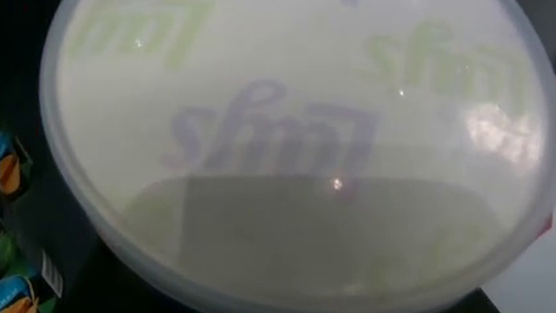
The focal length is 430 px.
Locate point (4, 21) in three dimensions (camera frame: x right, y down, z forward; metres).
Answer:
(-0.289, -0.143, 0.413)

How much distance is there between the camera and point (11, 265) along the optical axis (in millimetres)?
232

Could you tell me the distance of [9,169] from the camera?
0.344m

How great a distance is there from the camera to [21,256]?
0.787ft

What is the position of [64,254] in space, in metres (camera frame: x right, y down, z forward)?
(-0.173, 0.080, 0.327)

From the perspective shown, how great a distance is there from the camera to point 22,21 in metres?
0.423

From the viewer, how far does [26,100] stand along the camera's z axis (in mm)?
452

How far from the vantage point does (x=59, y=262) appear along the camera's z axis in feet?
1.053

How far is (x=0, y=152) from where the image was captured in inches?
13.06

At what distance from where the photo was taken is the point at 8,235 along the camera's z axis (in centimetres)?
22.7

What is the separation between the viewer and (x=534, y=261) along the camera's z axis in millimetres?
1359
